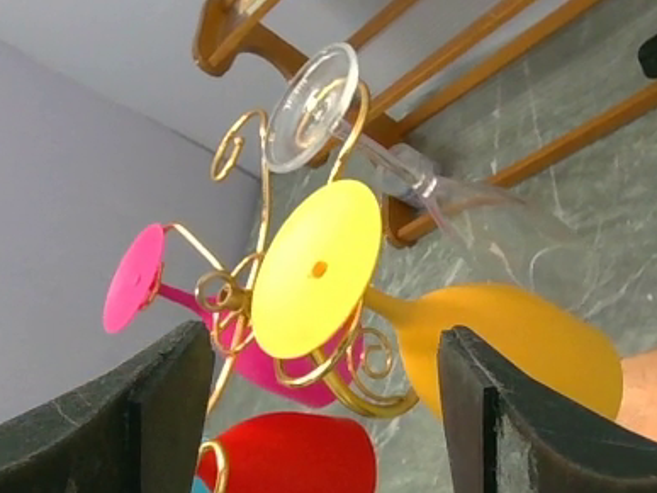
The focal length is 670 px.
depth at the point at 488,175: 0.723 metres.
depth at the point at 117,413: 0.095 metres.
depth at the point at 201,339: 0.144 metres.
